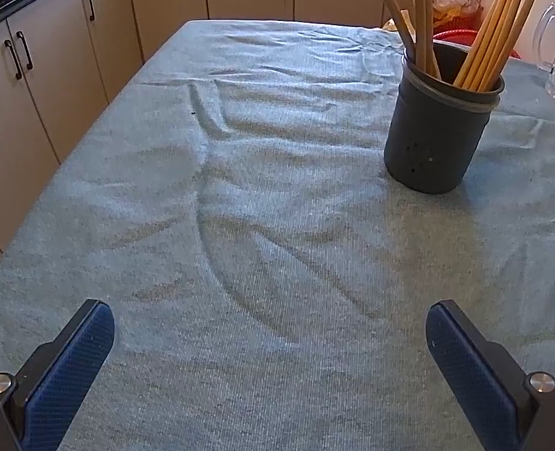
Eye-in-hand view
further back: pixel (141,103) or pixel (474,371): pixel (141,103)
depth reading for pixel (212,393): 18.6 cm
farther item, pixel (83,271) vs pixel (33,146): pixel (33,146)
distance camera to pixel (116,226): 25.8 cm
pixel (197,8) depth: 133.8 cm
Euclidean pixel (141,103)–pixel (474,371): 38.6 cm
